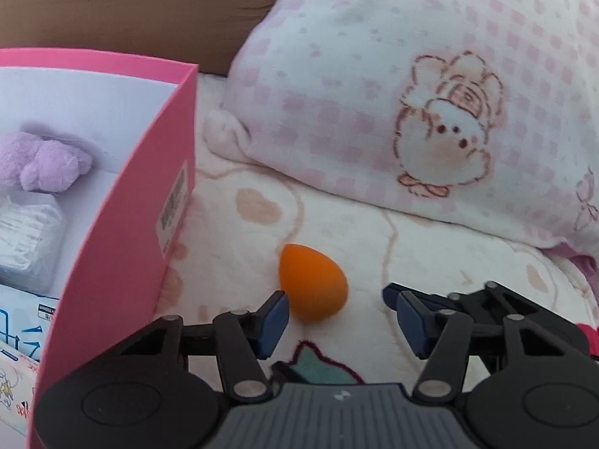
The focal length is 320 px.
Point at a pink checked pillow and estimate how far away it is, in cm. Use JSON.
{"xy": [490, 98], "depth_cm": 24.6}
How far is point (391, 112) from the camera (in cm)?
23.4
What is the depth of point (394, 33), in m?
0.22
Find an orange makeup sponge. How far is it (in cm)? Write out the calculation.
Position in the image: (314, 284)
Edges: (296, 244), (328, 317)
Size in the image = √((328 − 296)² + (317 − 244)²) = 80 px
Real size ≈ 5.0 cm
Distance = focal length × real size / size in the image = 320 × 5.0 / 80 = 20.0 cm
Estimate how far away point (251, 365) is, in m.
0.07
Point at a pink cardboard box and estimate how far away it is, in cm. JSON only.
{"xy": [127, 110], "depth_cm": 15.4}
